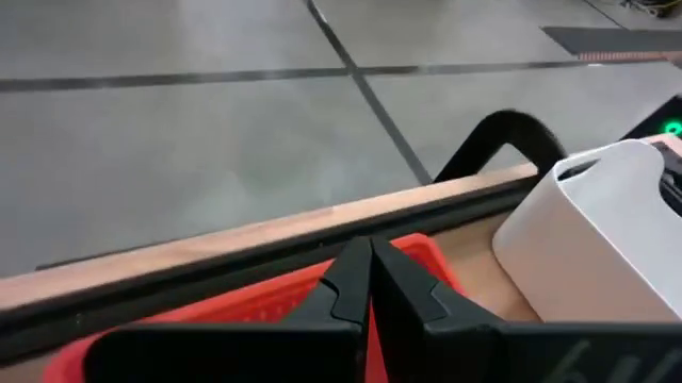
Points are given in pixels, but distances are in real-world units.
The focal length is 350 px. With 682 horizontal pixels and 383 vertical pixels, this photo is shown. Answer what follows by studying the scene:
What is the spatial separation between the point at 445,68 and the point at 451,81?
0.135 metres

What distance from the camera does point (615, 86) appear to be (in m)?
2.703

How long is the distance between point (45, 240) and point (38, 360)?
1.143 metres

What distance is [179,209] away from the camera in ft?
3.858

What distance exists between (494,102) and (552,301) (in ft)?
7.039

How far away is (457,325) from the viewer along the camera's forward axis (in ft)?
0.186

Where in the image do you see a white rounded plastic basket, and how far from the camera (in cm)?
(597, 239), 19.0 cm

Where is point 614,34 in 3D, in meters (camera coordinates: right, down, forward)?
(2.686, -1.584, 3.373)

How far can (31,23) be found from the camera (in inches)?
60.69

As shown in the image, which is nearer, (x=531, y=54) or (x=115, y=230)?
(x=115, y=230)

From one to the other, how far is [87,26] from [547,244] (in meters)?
2.112

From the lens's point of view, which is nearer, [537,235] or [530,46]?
[537,235]

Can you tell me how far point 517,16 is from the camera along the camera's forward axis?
3108mm

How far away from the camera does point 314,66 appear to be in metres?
1.867

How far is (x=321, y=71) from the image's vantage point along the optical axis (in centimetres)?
185.3

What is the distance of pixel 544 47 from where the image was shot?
2.832m

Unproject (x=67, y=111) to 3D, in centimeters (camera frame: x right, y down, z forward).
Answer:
(-105.8, -32.0, 130.9)

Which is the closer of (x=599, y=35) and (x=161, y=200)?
(x=161, y=200)
